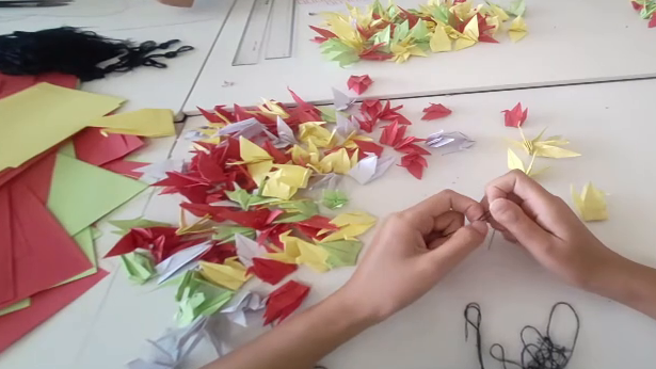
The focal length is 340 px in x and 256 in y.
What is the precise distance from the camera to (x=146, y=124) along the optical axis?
46.5cm

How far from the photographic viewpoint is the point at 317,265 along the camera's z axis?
1.019 ft

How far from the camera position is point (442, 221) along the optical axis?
0.840 ft

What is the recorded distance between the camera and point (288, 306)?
0.297 meters

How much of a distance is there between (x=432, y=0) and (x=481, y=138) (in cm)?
38.0

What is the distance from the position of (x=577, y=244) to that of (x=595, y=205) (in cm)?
9.3

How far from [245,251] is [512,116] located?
1.029 feet

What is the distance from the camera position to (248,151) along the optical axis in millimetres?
368

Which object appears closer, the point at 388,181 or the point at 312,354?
the point at 312,354

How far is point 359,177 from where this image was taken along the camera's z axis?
0.354 metres

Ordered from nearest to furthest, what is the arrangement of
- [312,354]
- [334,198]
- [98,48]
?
[312,354] → [334,198] → [98,48]

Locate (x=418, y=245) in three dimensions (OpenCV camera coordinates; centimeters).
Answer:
(6.0, 5.8, 23.8)

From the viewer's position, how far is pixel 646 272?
0.636 feet

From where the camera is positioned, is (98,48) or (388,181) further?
(98,48)

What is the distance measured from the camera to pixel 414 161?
349 mm

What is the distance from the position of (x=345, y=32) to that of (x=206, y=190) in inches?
13.20

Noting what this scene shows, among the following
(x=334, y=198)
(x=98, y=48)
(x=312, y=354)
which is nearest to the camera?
(x=312, y=354)

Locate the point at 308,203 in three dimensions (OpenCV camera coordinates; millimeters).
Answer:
(-14, 23, 347)

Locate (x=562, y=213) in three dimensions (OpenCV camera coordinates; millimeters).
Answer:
(162, 33, 209)

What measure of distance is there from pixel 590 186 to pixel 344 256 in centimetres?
23.3

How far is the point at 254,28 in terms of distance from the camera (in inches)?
22.90

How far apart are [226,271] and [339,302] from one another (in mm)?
117

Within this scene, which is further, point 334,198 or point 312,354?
point 334,198
